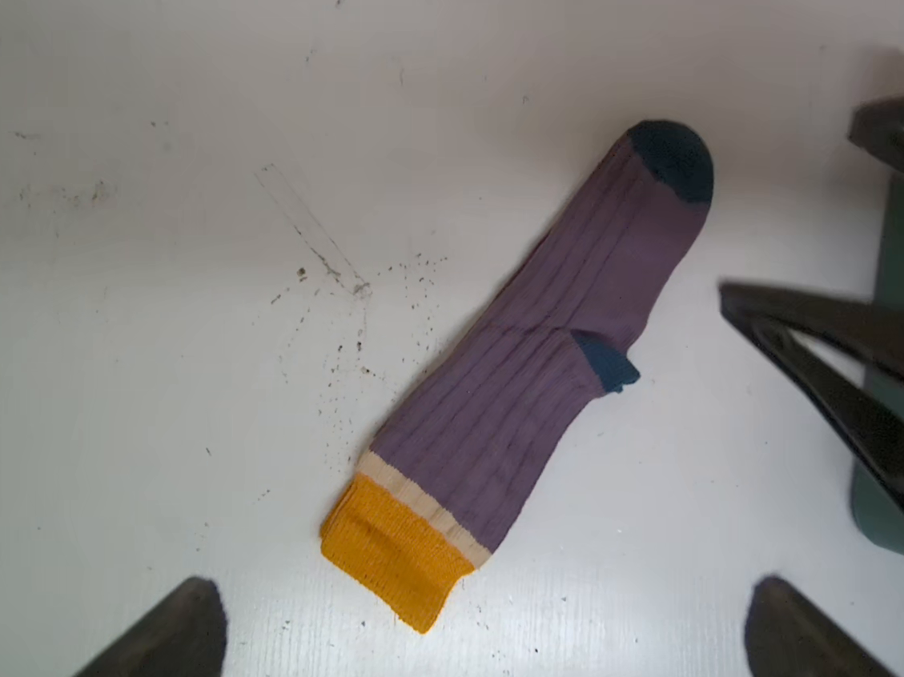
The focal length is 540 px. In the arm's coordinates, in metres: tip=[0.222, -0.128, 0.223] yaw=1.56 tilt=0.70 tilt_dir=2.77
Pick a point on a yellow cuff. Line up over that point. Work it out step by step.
Yellow cuff: at (384, 543)
Where the gripper would land: (373, 476)
Offset right in the picture ≈ 0.007 m
Offset up in the picture ≈ -0.032 m
Picture right, in the arm's axes = (cos(yaw), sin(yaw)) = (cos(1.56), sin(1.56)) = (0.011, 1.000)
Picture up, in the arm's axes = (-sin(yaw), cos(yaw)) = (-1.000, 0.011)
Move = offset right · picture right + offset up · picture up = 0.007 · (0.011, 1.000) + (-0.032) · (-1.000, 0.011) = (0.032, 0.007) m
Goal = tip + move = (0.222, -0.128) + (0.032, 0.007) = (0.254, -0.121) m
Distance to move = √(0.032² + 0.007²) = 0.033 m
Lined up before moving (within 0.02 m)? 0.033 ≥ 0.02, so no
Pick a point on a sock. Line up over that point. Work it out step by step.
Sock: at (448, 470)
Where the gripper would land: (373, 476)
Offset right in the picture ≈ 0.042 m
Offset up in the picture ≈ 0.001 m
Picture right, in the arm's axes = (cos(yaw), sin(yaw)) = (cos(1.56), sin(1.56)) = (0.011, 1.000)
Picture up, in the arm's axes = (-sin(yaw), cos(yaw)) = (-1.000, 0.011)
Move = offset right · picture right + offset up · picture up = 0.042 · (0.011, 1.000) + 0.001 · (-1.000, 0.011) = (-0.001, 0.042) m
Goal = tip + move = (0.222, -0.128) + (-0.001, 0.042) = (0.221, -0.086) m
Distance to move = √((-0.001)² + 0.042²) = 0.042 m
Lined up before moving (within 0.02 m)? 0.042 ≥ 0.02, so no
